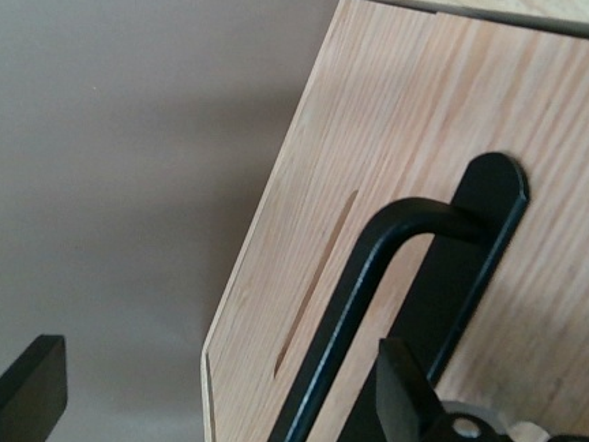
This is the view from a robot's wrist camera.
Prompt: Fingertips to the black bar handle @ [344, 318]: how far?
Response: 0.040 m

Prompt: What lateral offset separates the top drawer @ [526, 265] from the gripper's fingertips?
Response: right 0.082 m

Prompt: What is the vertical displacement of the top drawer @ [526, 265] from the gripper axis in the gripper's own frame?
Response: up 0.026 m

